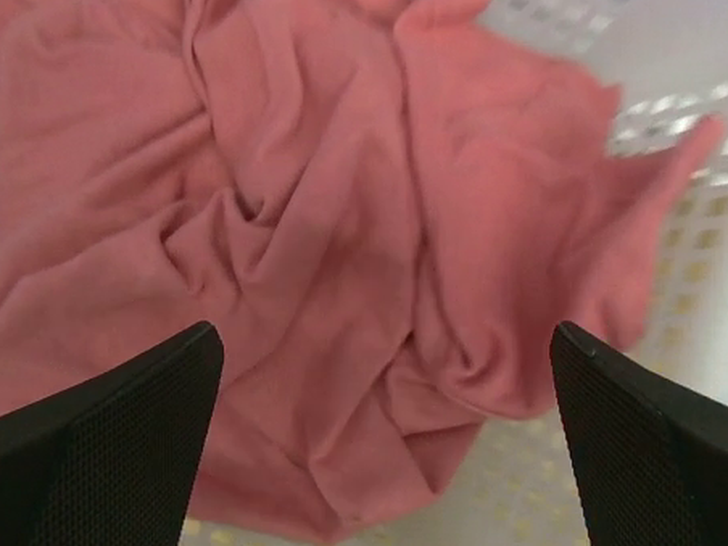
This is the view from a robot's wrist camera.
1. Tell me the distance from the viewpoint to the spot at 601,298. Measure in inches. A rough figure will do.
The spot at 601,298 sits about 8 in away.
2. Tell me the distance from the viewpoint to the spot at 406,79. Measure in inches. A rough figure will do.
The spot at 406,79 sits about 9 in away.
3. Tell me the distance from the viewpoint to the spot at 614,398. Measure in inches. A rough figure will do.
The spot at 614,398 sits about 4 in away.
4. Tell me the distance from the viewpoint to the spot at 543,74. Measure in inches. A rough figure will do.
The spot at 543,74 sits about 10 in away.
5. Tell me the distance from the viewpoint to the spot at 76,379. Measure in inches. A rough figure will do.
The spot at 76,379 sits about 8 in away.
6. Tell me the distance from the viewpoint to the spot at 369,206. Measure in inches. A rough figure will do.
The spot at 369,206 sits about 8 in away.
